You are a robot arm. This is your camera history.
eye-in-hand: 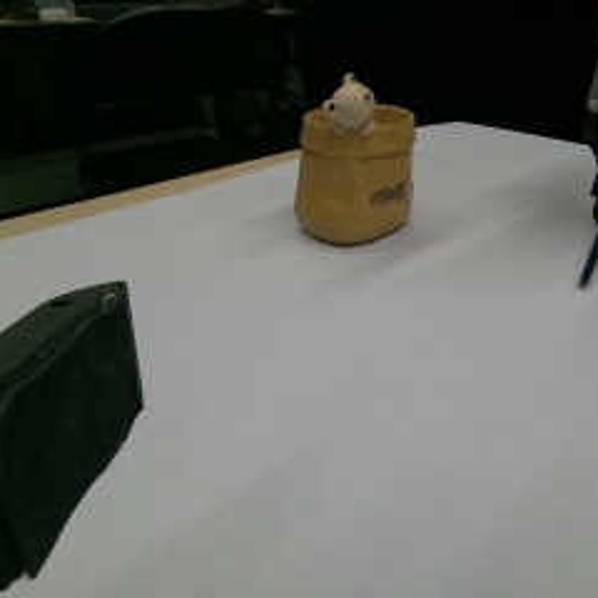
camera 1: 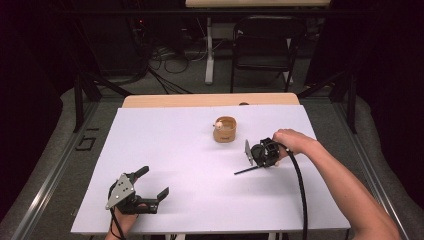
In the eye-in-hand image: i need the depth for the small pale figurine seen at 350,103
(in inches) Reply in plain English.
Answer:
The distance from the camera to the small pale figurine seen at 350,103 is 12.4 inches.
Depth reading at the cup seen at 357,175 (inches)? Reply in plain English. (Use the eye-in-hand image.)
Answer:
The cup seen at 357,175 lies at roughly 13.5 inches from the camera.
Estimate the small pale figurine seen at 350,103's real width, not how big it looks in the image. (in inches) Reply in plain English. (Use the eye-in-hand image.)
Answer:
The real-world width of the small pale figurine seen at 350,103 is close to 1.1 inches.
